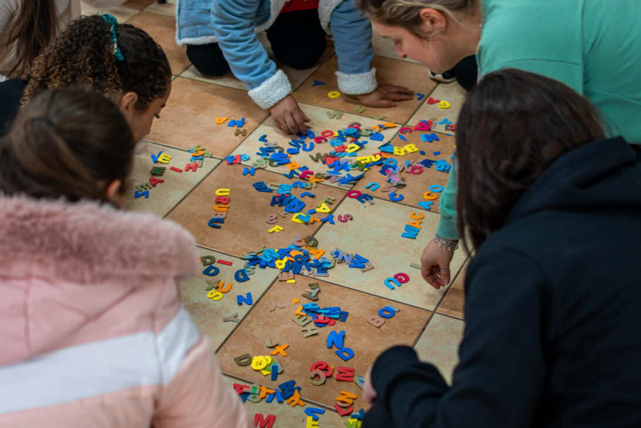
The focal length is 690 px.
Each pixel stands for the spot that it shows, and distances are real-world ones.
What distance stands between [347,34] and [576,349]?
6.52 ft

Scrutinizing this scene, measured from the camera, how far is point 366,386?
111 centimetres

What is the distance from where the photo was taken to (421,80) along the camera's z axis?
283cm

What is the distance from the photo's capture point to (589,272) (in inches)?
33.7

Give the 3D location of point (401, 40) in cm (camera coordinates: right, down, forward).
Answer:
(19, -41, 162)

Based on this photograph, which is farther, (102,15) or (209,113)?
(209,113)

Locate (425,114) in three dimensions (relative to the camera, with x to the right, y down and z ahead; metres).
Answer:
(0.40, -0.38, 2.62)

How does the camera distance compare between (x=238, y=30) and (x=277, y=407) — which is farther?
(x=238, y=30)

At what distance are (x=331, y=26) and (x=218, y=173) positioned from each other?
79 centimetres

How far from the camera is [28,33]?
6.09 feet

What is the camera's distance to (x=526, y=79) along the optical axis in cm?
99

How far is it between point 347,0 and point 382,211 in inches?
37.3

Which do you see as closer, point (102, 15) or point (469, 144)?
point (469, 144)

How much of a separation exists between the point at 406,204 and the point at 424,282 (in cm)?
36

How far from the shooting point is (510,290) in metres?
0.87

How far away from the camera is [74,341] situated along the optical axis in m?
0.88

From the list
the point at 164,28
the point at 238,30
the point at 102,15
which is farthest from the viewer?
the point at 164,28

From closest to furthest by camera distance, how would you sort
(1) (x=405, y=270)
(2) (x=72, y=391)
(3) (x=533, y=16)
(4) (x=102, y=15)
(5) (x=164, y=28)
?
(2) (x=72, y=391), (3) (x=533, y=16), (4) (x=102, y=15), (1) (x=405, y=270), (5) (x=164, y=28)

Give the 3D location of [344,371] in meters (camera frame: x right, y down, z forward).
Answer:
(0.06, 0.38, 1.65)

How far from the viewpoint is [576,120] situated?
37.6 inches

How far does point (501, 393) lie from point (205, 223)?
55.4 inches

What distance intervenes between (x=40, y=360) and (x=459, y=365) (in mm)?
547

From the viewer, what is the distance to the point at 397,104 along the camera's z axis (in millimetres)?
2686
